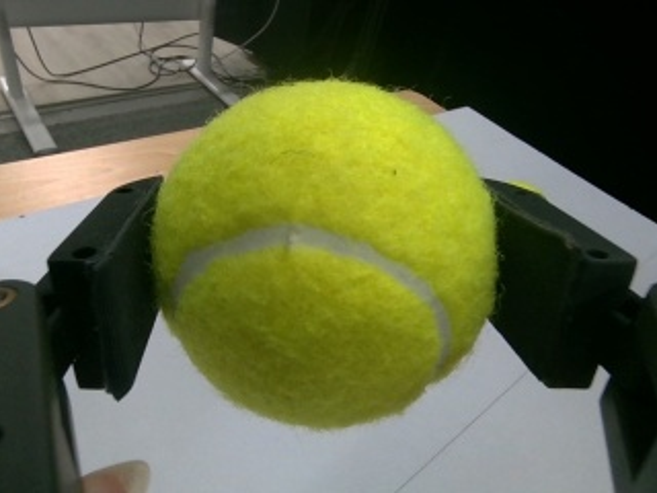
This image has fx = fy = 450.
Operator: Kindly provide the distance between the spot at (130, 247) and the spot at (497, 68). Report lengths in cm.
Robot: approx. 141.2 cm
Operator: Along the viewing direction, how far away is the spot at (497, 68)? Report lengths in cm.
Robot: approx. 129.9 cm
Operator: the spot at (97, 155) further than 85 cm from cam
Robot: nope
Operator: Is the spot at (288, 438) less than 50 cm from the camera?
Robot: yep
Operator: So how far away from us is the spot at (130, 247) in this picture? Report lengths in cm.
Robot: approx. 8.3 cm
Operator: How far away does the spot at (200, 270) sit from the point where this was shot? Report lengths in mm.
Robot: approx. 76 mm
